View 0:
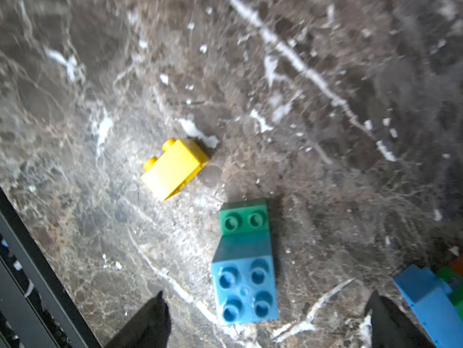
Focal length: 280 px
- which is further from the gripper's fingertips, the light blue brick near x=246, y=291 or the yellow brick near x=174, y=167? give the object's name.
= yellow brick
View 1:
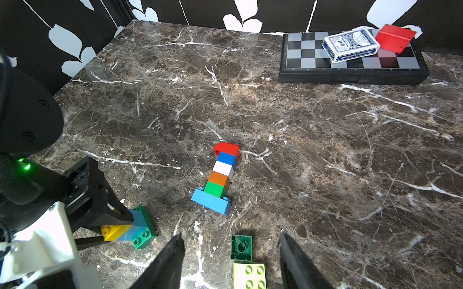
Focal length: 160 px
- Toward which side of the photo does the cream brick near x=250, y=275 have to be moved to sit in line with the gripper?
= left
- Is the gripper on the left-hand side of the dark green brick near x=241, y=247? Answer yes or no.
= yes
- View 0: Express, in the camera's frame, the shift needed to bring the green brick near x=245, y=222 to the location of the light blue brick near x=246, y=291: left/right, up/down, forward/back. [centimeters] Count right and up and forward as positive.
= (0.3, -2.4, -3.6)
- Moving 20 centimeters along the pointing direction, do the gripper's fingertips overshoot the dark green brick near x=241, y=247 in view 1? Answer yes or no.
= yes
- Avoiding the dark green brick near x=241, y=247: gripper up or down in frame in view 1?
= up
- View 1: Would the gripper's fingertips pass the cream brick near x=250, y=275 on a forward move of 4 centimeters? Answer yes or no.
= no
